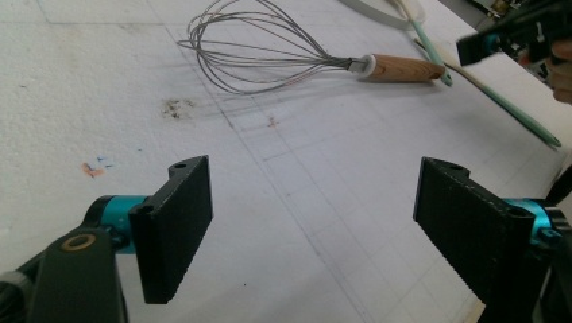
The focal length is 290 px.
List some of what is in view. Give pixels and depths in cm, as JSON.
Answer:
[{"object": "whisk", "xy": [283, 57], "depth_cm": 23.6}]

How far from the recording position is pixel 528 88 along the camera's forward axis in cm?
46.2

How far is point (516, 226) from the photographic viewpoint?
0.210 ft

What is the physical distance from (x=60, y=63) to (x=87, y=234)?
0.131 meters

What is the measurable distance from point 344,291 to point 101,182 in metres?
0.117

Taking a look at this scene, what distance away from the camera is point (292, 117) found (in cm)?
19.4

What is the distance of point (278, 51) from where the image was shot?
237 mm

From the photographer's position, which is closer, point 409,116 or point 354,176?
point 354,176

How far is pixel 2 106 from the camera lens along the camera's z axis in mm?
124

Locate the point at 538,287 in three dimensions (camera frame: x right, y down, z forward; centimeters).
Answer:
(5.5, 2.7, 6.3)

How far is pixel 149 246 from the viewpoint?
65 mm

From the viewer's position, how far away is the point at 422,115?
26.8cm

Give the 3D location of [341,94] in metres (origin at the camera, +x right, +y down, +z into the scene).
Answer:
(0.045, -0.054, 0.236)

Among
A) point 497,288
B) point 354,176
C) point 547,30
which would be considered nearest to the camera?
point 497,288

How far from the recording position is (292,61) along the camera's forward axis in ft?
0.774

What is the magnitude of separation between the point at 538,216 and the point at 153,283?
94 millimetres

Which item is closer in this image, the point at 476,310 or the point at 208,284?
the point at 208,284
